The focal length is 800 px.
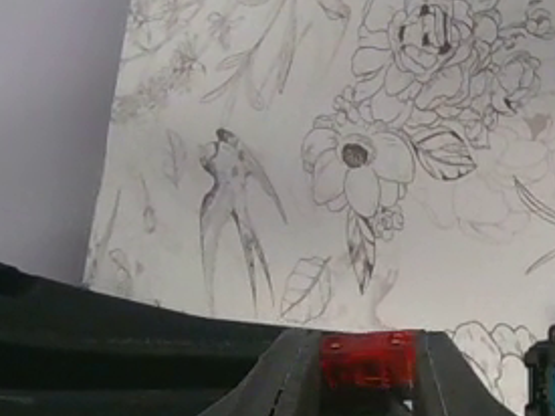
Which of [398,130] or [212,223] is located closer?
[398,130]

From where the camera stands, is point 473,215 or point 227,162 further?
point 227,162

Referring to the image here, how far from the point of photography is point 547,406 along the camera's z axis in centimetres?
32.3

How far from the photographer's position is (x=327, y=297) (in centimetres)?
48.8

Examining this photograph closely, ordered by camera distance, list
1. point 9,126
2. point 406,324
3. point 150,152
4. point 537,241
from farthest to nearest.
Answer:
point 9,126
point 150,152
point 406,324
point 537,241

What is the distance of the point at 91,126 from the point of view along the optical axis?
29.90 inches

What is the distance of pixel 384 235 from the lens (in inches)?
17.83

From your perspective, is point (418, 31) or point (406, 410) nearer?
point (406, 410)

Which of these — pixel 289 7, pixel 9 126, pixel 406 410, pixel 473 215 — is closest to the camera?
pixel 406 410

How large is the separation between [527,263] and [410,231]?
0.081 m

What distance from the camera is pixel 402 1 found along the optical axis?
0.456m

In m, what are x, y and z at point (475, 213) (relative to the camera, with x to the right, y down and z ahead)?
(0.102, 0.003, 0.401)

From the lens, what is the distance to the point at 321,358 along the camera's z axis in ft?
0.494

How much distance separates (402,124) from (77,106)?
1.291 ft

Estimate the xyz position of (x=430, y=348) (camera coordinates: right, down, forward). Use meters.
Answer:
(0.025, 0.023, 0.128)

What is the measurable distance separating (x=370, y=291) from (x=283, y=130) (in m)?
0.137

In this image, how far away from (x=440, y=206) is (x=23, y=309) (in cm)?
29.3

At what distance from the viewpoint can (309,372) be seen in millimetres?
121

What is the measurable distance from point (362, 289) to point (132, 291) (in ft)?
0.935

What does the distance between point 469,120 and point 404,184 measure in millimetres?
55

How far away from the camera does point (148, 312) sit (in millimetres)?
164

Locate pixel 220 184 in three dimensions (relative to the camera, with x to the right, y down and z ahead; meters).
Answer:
(-0.040, -0.016, 0.592)

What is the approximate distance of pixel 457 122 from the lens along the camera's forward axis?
41.6cm
